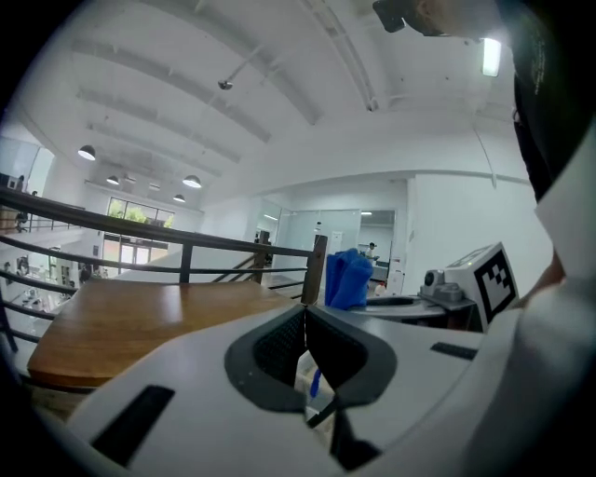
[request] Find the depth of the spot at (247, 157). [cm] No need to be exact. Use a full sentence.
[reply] The camera is separated from the spot at (247, 157) by 384 cm.
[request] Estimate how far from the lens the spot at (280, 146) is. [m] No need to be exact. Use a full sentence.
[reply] Looking through the camera, the spot at (280, 146) is about 2.95 m away.
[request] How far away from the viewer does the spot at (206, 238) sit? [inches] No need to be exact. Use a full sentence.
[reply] The spot at (206, 238) sits 31 in from the camera.
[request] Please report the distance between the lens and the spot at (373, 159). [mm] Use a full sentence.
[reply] The spot at (373, 159) lies at roughly 1632 mm from the camera.
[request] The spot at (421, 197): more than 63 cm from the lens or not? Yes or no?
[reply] yes
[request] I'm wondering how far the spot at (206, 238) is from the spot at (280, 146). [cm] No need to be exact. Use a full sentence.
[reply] The distance of the spot at (280, 146) from the spot at (206, 238) is about 305 cm.
